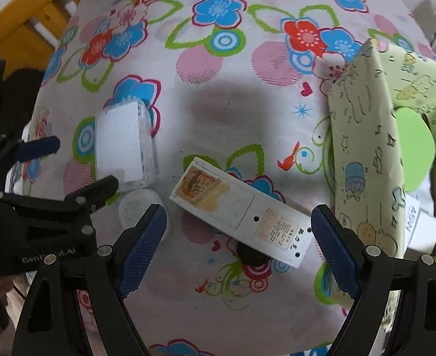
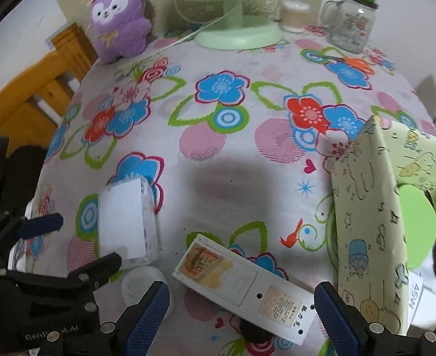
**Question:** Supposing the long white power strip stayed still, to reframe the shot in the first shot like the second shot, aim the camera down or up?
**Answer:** Up.

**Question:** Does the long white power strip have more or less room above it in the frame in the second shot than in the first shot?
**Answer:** More.

